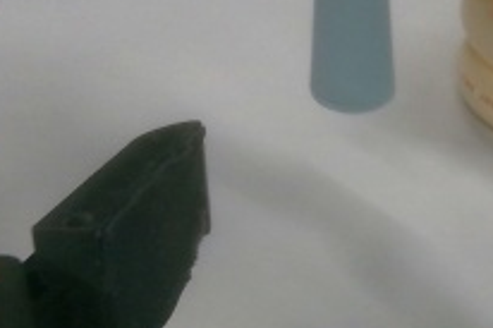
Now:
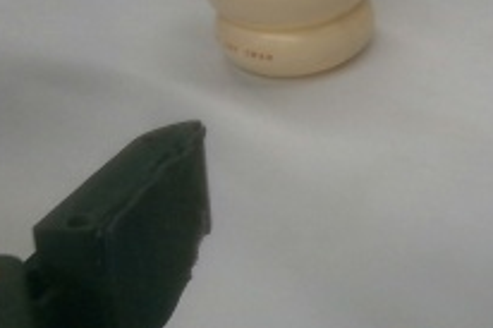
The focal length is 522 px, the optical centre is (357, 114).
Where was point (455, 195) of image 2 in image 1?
out of view
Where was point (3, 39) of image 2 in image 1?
[187, 43]
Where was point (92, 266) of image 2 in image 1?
on the gripper
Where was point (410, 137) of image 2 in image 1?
out of view
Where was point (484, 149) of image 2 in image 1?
out of view
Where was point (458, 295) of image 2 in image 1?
out of view
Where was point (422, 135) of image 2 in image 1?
out of view
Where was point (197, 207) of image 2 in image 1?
on the gripper
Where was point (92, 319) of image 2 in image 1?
on the gripper
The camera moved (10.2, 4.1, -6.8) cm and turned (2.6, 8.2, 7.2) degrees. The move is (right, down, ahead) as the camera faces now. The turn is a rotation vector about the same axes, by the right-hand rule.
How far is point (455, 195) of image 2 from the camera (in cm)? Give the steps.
Same point in image 1: out of view, so can't triangulate
Estimated depth: about 23.9 cm
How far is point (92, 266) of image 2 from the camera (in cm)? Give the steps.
Same point in image 1: it moves with the camera, so can't triangulate
Estimated depth: about 6.2 cm
